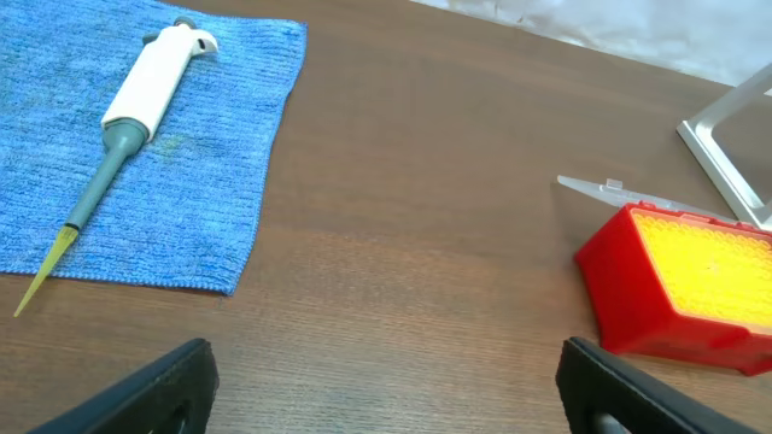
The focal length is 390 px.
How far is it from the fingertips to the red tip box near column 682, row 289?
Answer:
21.9 cm.
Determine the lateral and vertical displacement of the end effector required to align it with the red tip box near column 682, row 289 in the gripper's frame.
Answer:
Right 16.9 cm and down 6.3 cm.
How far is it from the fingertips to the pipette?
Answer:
28.0 cm.
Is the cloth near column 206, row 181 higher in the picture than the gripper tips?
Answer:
Yes.
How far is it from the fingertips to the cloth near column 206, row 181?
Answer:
21.5 cm.
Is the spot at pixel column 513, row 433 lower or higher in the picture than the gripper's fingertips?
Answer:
Lower.
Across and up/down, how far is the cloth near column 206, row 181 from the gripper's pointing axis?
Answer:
Left 12.8 cm and down 2.2 cm.
